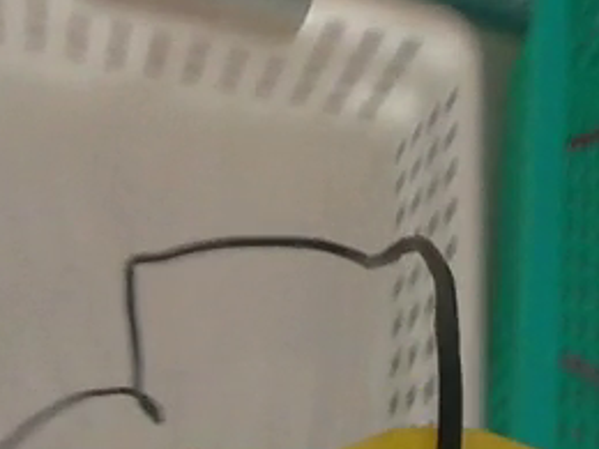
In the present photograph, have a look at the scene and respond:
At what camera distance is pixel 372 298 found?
36.8 cm

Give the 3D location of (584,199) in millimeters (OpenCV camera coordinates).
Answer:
(133, -12, 412)

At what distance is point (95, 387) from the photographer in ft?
1.092

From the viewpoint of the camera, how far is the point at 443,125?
1.110 ft

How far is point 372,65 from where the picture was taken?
0.348 metres

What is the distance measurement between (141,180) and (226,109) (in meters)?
0.046

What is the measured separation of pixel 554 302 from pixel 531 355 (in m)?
0.019

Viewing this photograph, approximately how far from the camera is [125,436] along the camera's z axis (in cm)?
33.0

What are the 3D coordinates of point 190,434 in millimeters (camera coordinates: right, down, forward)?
(-37, 73, 335)

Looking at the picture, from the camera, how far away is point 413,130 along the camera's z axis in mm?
368

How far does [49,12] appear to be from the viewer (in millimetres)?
333

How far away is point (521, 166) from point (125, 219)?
152 millimetres

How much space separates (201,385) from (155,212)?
6.8 cm

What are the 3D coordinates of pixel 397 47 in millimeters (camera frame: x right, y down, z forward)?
(37, -67, 336)

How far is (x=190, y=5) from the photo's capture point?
0.323 metres

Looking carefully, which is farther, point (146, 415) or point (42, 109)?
point (42, 109)

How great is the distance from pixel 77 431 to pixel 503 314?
0.150m

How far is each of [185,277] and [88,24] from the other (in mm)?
100

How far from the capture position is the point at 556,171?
11.51 inches
